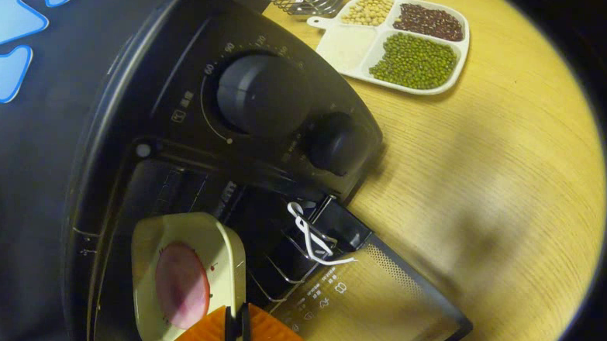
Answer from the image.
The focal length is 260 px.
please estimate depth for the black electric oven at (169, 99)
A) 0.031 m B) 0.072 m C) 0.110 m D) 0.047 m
B

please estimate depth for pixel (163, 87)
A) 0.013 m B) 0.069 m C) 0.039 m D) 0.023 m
B

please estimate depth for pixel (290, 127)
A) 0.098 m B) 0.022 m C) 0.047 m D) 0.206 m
A

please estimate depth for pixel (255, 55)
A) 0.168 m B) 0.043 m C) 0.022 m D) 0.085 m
D

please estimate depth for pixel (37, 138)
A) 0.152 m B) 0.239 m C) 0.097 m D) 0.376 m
B

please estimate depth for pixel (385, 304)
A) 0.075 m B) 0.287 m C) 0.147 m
C

